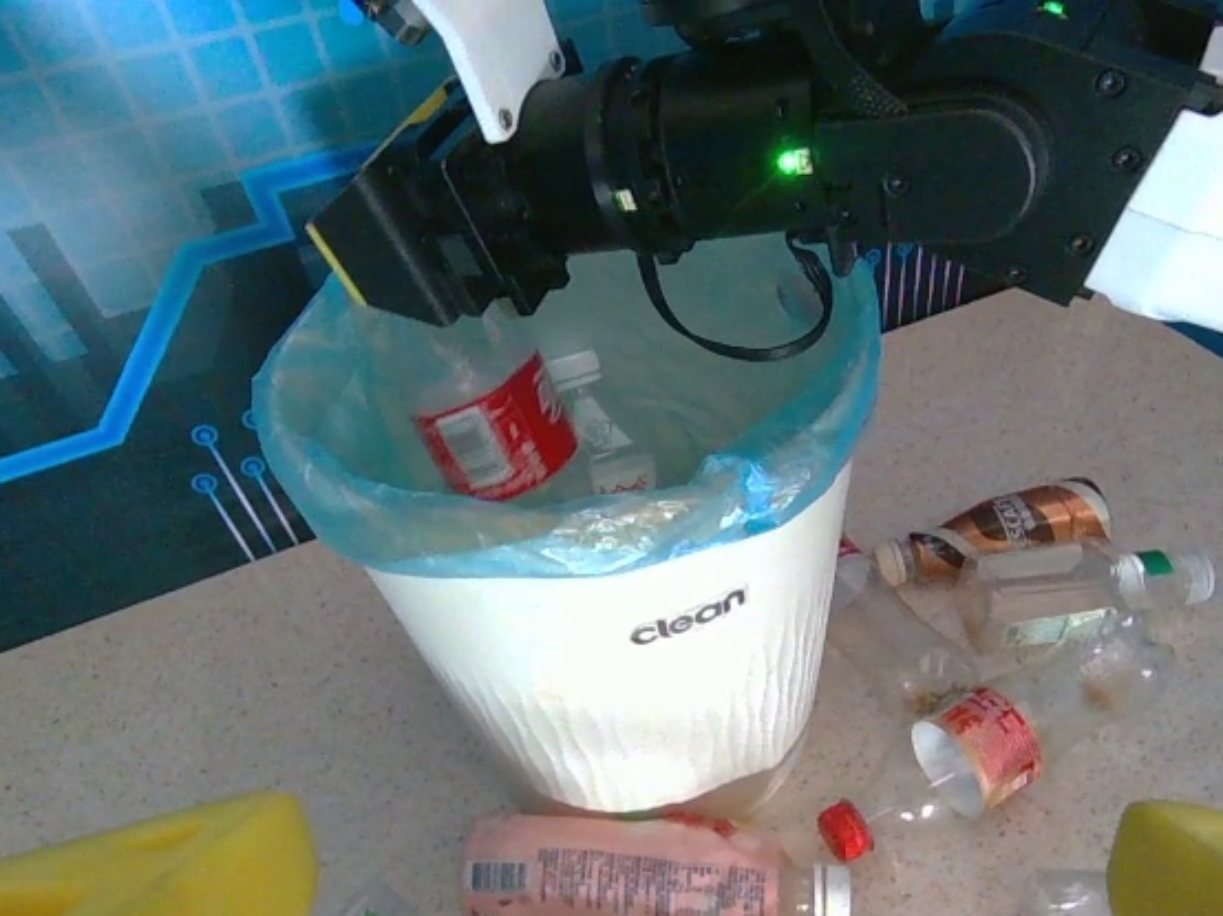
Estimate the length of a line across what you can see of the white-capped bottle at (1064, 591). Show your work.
Actual size ≈ 16.7 cm
Edge pixels: (960, 609), (1213, 567)
Apparent size = √((1213 - 960)² + (609 - 567)²) = 256 px
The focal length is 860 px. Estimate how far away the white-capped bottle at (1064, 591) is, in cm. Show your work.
Depth = focal length × actual size / apparent size = 860 × 16.7 / 256 = 56.1 cm
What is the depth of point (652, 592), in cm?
31.9
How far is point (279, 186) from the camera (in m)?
0.557
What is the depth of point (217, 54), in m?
0.501
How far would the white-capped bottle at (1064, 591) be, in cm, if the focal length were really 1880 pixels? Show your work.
Depth = focal length × actual size / apparent size = 1880 × 16.7 / 256 = 122.6 cm
